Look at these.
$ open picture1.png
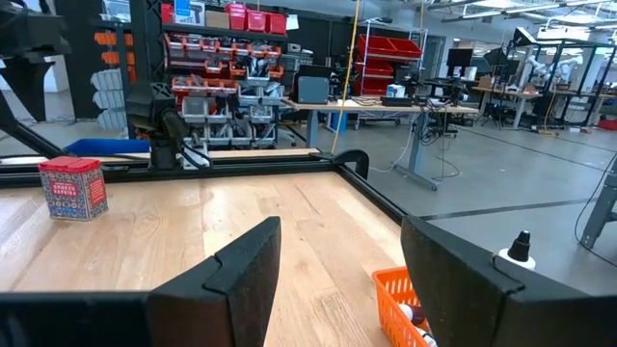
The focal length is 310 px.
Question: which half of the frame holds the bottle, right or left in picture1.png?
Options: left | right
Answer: right

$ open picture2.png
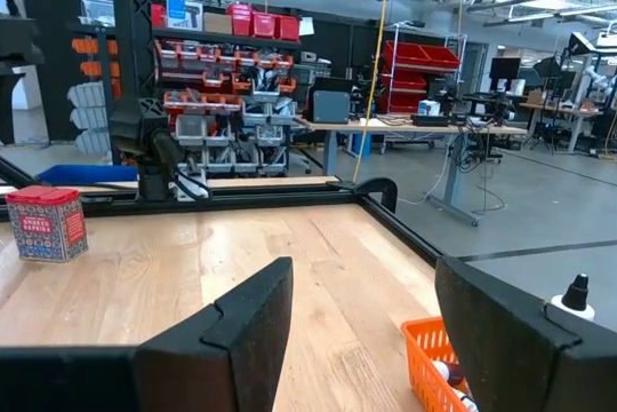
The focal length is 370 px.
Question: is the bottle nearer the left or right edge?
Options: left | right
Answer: right

